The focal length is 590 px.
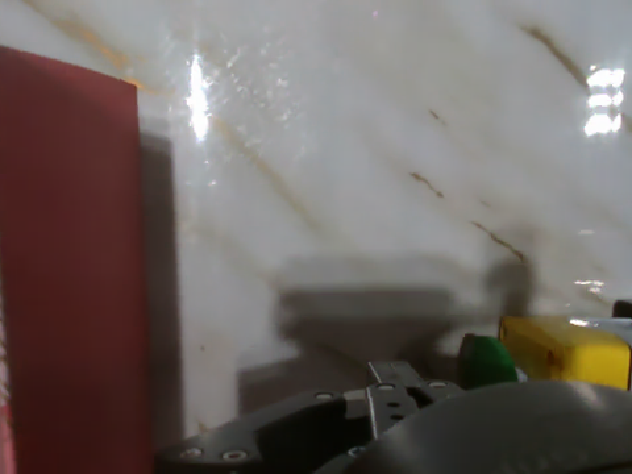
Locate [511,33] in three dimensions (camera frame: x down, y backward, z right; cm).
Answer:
(-10.9, -32.7, 10.5)

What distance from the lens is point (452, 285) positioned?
1.099 ft

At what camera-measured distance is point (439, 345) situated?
33.7 centimetres

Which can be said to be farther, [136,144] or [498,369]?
[136,144]

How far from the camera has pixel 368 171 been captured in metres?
0.324

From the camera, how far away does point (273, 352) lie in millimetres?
326

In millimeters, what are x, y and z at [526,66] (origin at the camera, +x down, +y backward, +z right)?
(-92, -330, 113)

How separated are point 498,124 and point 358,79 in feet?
0.264

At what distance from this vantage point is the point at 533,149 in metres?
0.334

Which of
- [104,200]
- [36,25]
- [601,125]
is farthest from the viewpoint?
[601,125]

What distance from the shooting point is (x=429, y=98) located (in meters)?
0.325

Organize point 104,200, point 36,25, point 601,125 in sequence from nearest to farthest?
point 104,200 → point 36,25 → point 601,125

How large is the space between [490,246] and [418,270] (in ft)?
0.140

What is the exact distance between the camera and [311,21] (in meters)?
0.314

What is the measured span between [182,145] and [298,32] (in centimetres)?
8.5

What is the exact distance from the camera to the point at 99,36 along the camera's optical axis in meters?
0.303

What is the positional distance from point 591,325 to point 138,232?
0.763 ft

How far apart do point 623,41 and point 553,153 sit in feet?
0.232

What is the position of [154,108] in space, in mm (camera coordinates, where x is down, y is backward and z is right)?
(-67, -309, -84)

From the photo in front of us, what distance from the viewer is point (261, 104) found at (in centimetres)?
31.5

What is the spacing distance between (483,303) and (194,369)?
16.5cm
